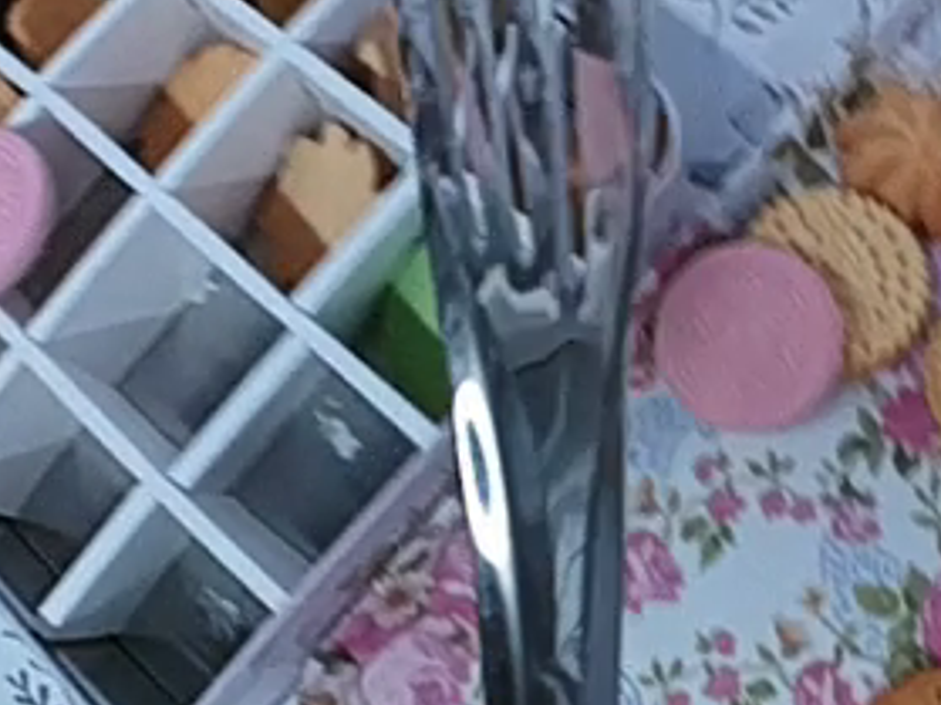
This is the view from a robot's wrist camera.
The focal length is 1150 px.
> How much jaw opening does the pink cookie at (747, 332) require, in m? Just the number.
0.044
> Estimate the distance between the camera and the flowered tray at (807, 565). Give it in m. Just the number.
0.270
